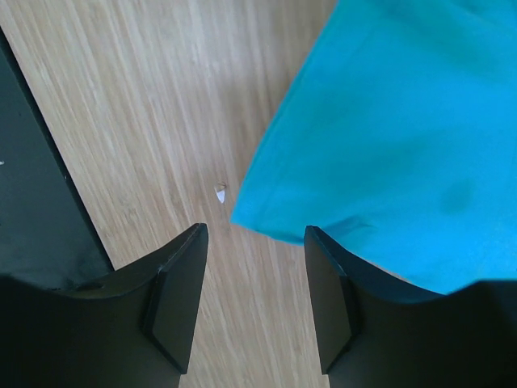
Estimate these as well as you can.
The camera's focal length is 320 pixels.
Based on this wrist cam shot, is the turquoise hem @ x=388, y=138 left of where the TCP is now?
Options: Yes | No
No
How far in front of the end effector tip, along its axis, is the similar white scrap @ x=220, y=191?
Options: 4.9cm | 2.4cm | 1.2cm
4.9cm
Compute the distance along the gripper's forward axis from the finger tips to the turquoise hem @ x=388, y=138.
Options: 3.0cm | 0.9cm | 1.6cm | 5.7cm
5.7cm
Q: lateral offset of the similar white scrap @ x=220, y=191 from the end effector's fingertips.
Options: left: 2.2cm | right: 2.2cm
left: 2.2cm
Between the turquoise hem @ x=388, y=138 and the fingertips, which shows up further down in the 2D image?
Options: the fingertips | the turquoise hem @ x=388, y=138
the fingertips
